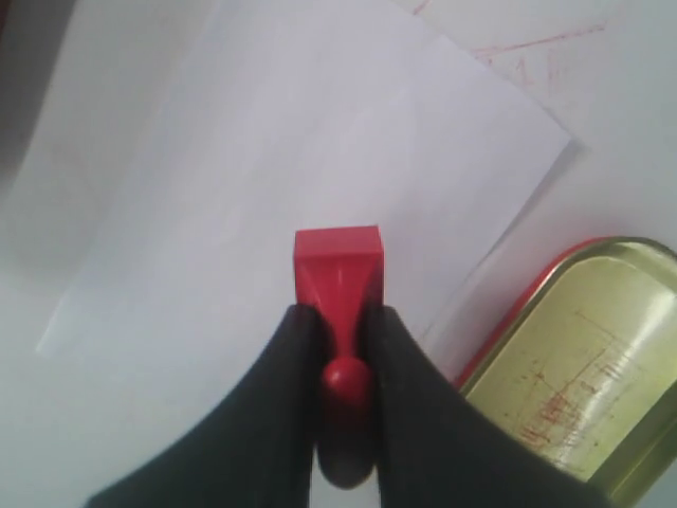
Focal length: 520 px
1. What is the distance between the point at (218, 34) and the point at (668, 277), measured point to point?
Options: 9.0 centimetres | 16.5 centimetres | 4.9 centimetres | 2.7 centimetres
16.5 centimetres
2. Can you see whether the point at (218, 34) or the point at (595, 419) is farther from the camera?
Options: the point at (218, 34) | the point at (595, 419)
the point at (595, 419)
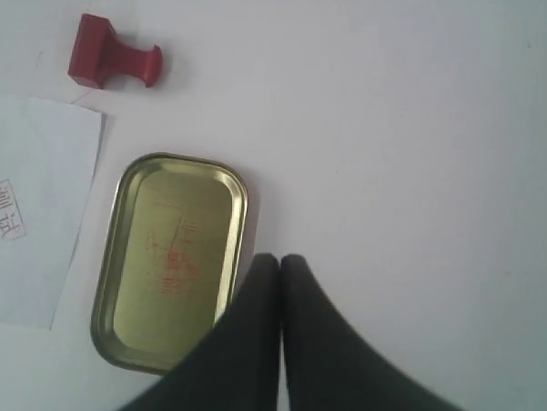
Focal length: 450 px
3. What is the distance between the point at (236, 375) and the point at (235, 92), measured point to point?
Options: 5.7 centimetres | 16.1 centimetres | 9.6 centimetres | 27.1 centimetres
27.1 centimetres
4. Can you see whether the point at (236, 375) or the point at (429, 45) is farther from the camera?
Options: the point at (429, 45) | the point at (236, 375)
the point at (429, 45)
